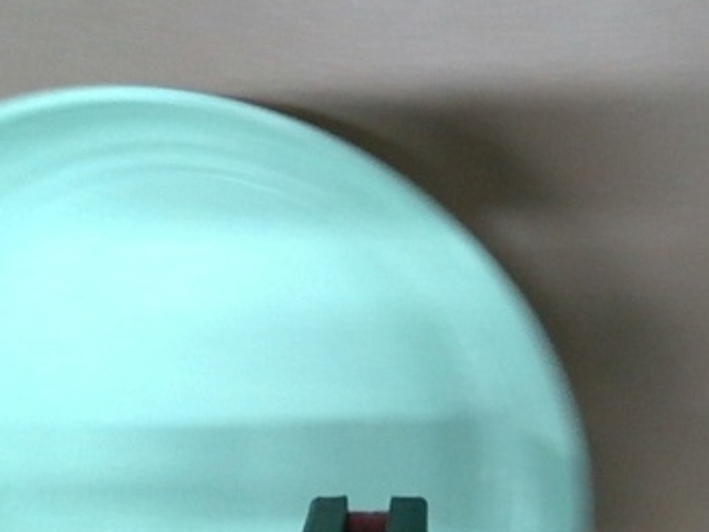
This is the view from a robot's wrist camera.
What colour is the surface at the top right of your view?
It is a greyish brown.
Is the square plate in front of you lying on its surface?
The plate is round, not square.
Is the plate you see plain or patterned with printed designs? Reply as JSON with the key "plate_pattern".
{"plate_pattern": "plain"}
Give an estimate of the distance between the spot at pixel (402, 514) and the green plate at (5, 361). Answer in a sentence.
Measured in 3D, the distance from the spot at pixel (402, 514) to the green plate at (5, 361) is 11.4 cm.
